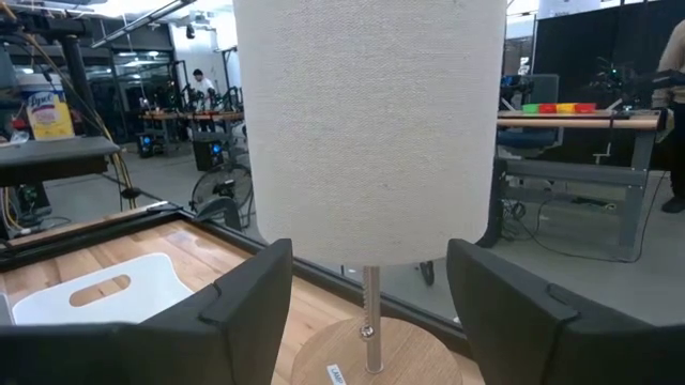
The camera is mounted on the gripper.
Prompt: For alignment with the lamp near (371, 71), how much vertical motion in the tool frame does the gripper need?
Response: up by 5.3 cm

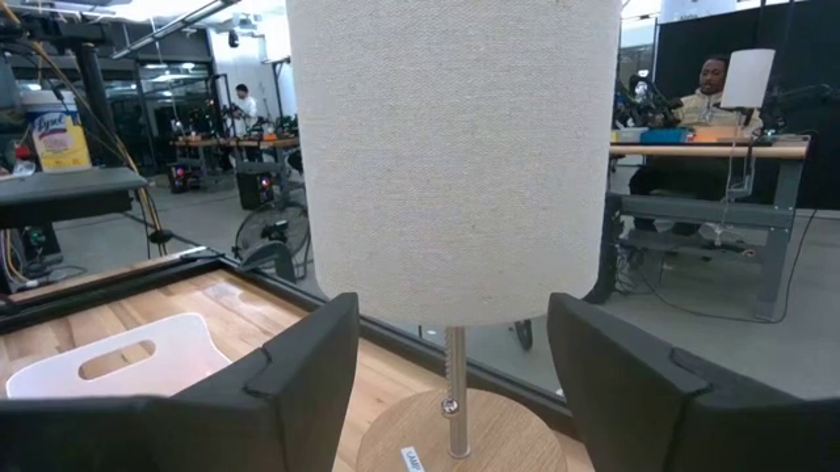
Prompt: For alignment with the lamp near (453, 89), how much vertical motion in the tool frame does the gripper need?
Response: up by 5.2 cm

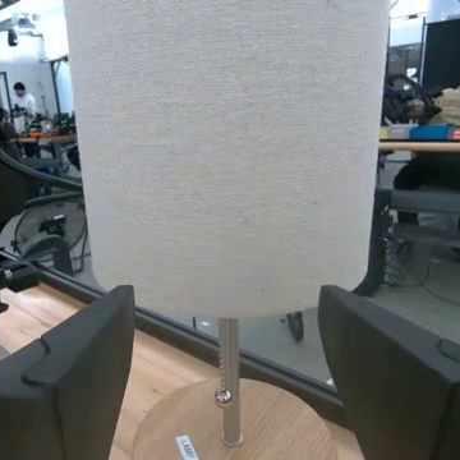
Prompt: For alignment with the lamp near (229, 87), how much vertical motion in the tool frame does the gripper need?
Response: up by 5.2 cm

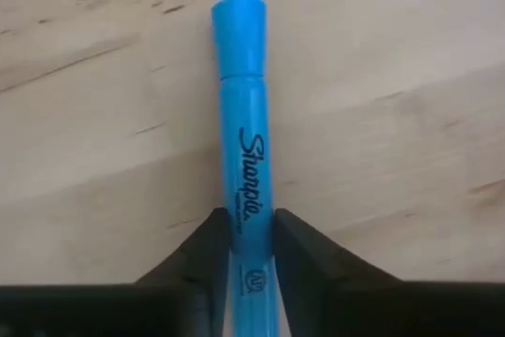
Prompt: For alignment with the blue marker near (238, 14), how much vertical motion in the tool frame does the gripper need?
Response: up by 6.8 cm

